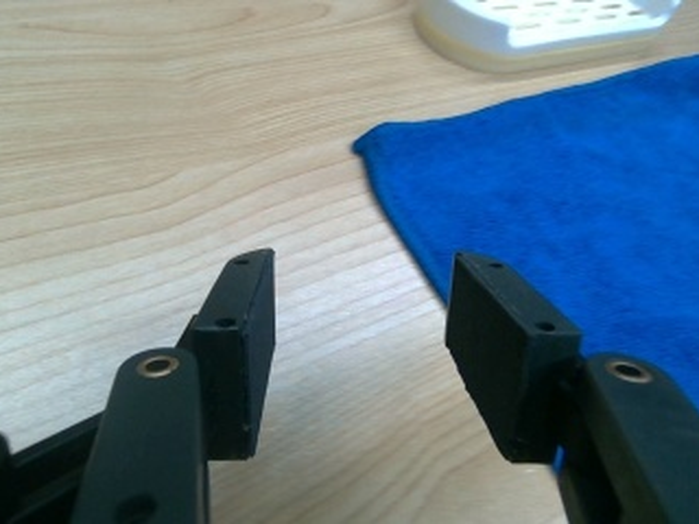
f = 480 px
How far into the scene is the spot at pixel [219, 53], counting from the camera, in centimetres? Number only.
20.3
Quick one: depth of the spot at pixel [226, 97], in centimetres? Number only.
18.8
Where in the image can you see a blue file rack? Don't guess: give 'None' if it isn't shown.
None
